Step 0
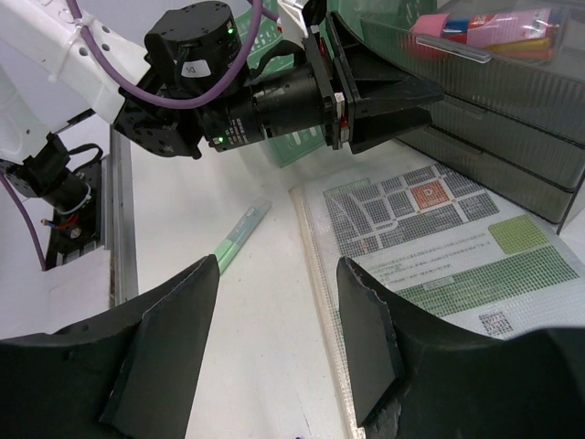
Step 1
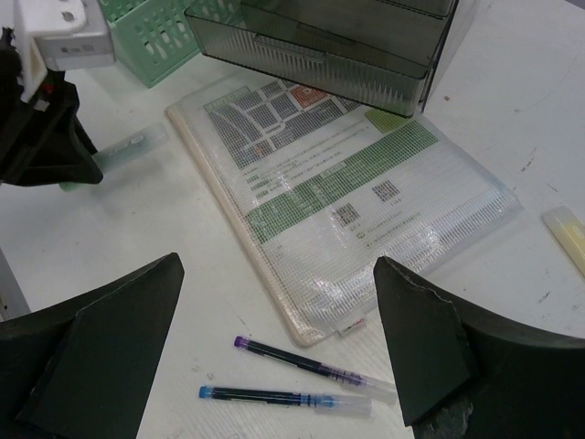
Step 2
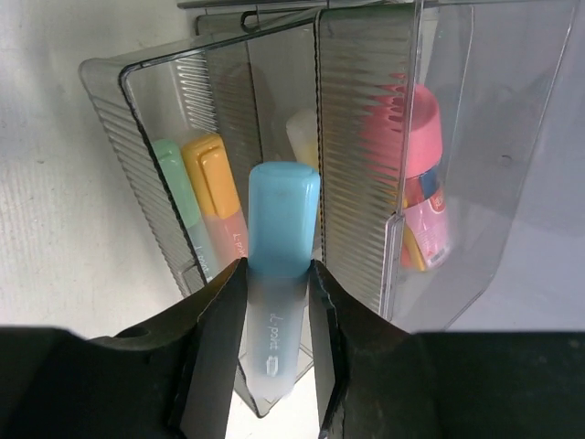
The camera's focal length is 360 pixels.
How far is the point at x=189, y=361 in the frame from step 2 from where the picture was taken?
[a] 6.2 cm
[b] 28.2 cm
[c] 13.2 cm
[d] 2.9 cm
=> [a] 6.2 cm
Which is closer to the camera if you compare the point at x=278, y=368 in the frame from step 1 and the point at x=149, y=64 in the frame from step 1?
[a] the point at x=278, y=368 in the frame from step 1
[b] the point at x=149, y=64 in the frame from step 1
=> [a] the point at x=278, y=368 in the frame from step 1
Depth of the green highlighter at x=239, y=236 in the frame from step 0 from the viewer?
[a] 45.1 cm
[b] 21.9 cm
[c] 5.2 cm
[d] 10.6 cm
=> [a] 45.1 cm
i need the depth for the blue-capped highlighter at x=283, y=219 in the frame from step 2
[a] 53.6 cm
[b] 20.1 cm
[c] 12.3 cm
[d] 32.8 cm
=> [c] 12.3 cm
